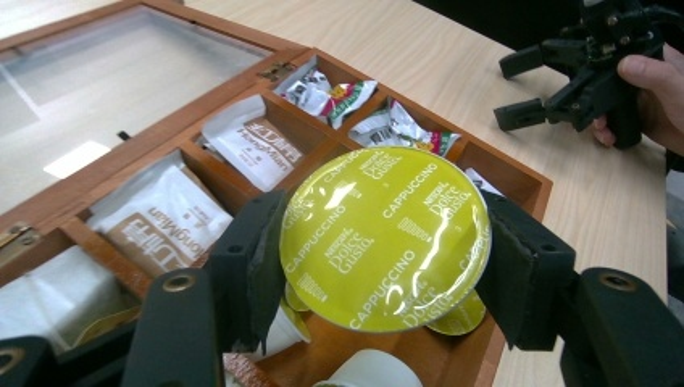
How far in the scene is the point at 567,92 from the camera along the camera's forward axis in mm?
288

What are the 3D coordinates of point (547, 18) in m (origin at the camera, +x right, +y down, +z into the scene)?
(0.312, -0.267, 0.528)

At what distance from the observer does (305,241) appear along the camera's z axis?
0.088 m

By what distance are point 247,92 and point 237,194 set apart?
0.076m

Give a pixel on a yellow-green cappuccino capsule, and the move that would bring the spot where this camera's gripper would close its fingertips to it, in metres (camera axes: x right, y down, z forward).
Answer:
[386, 237], offset (0.001, 0.003, -0.029)

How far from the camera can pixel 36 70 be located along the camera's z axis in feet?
0.826

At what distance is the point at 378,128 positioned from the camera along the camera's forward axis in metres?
0.236

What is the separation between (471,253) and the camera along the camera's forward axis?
0.081 meters

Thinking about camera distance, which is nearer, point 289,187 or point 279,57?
point 289,187

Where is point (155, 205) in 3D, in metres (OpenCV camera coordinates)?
(-0.093, 0.006, 0.175)

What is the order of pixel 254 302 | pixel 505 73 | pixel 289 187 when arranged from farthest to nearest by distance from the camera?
pixel 505 73
pixel 289 187
pixel 254 302

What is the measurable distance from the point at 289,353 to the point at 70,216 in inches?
4.75

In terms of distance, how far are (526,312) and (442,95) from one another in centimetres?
31.1

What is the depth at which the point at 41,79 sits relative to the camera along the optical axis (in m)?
0.248

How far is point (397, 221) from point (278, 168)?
130 millimetres

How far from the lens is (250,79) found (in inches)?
9.16

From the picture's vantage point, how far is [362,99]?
0.239 meters

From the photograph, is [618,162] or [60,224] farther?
[618,162]
